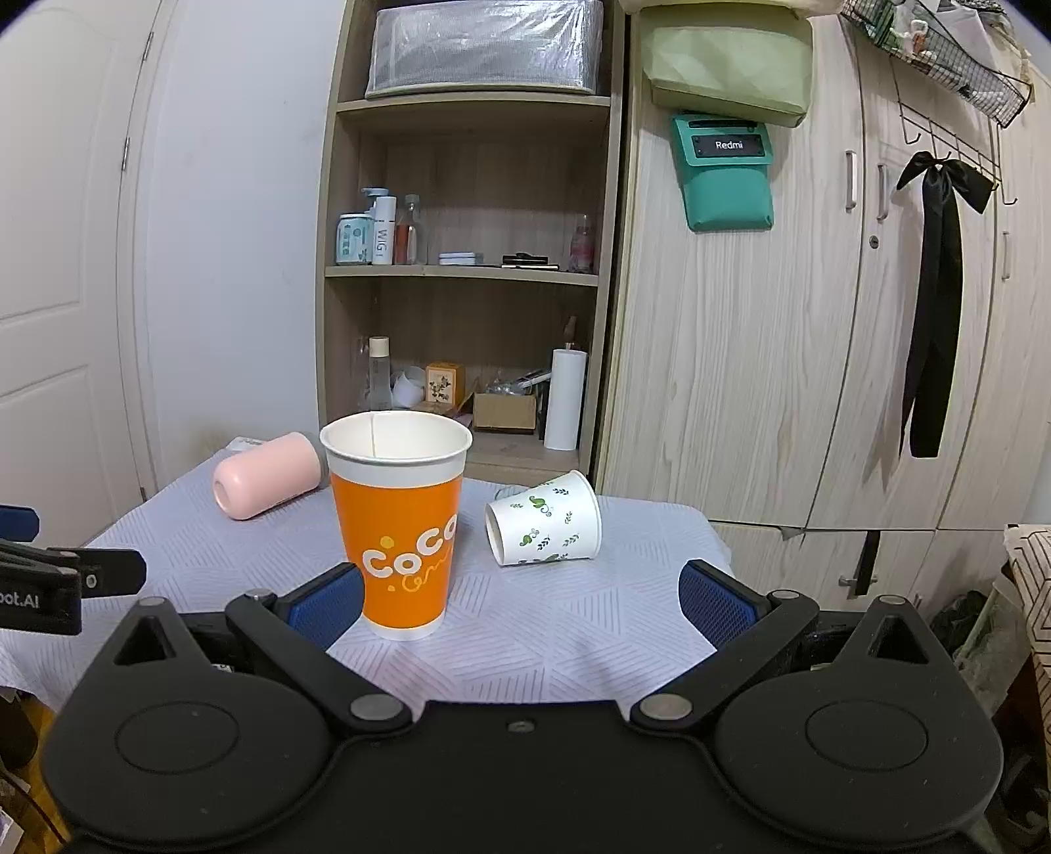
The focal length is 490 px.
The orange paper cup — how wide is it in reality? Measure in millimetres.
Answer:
72 mm
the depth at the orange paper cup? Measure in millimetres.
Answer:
263 mm
